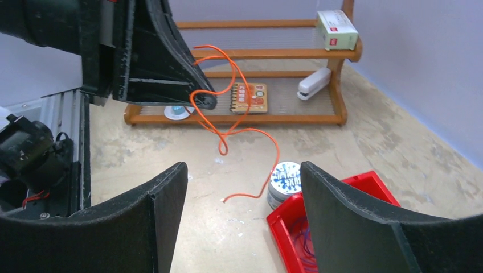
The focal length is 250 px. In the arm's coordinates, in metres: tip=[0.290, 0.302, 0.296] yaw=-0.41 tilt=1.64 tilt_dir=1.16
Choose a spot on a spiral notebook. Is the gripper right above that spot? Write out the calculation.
Spiral notebook: pixel (258, 103)
Where the gripper would land: below the image
Error right in the image ≈ 0.023 m
Error up in the image ≈ 0.357 m
Image right, in the arm's axes = (cos(yaw), sin(yaw)) = (cos(-0.41), sin(-0.41)) = (0.917, -0.399)
Image up, in the arm's axes = (-sin(yaw), cos(yaw)) = (0.399, 0.917)
Move = error right * image right + error up * image up = 0.023 * (0.917, -0.399) + 0.357 * (0.399, 0.917) = (0.164, 0.318) m
Target = tip + move = (0.290, 0.302) + (0.164, 0.318) = (0.454, 0.620) m
Distance to move = sqrt(0.164^2 + 0.318^2) = 0.358 m
Lined up (within 0.02 m)? 0.358 >= 0.02, so no
